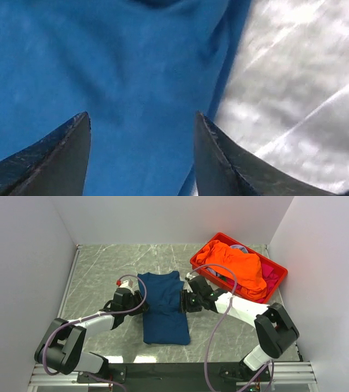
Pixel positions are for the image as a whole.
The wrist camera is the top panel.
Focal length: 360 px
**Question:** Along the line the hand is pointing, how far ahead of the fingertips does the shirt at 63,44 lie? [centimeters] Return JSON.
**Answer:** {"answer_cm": 6.3}

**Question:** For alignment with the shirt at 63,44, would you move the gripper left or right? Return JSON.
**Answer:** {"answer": "left"}

